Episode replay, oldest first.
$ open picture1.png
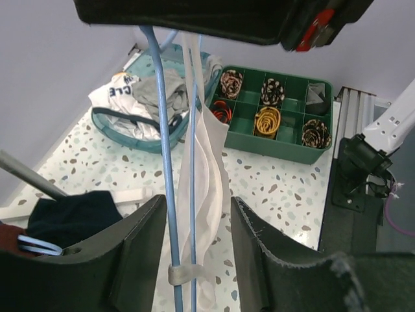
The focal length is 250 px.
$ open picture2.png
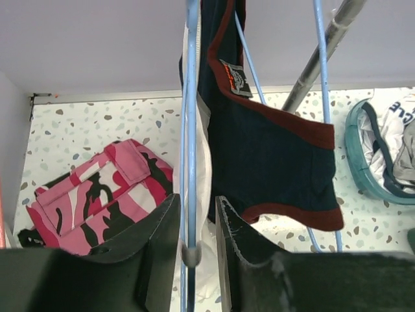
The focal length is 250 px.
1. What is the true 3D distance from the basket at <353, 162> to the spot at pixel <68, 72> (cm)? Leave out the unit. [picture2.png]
66.8
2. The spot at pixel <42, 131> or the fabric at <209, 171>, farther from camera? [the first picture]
spot at pixel <42, 131>
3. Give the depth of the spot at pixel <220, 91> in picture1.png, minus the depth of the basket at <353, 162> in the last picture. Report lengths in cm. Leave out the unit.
14.6
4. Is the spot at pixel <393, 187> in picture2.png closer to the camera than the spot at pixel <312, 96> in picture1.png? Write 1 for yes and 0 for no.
1
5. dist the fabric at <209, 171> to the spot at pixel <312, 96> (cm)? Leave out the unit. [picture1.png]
50.1
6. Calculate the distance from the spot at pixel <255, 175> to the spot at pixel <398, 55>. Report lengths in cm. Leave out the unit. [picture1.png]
47.9
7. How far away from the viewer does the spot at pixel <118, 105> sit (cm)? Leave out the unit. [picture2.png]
62.3
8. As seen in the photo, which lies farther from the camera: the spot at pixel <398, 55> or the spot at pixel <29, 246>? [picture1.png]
spot at pixel <398, 55>
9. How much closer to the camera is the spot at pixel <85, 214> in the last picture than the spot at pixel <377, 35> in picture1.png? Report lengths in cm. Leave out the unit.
13.5
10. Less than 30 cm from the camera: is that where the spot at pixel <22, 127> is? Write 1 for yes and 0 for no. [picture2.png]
0
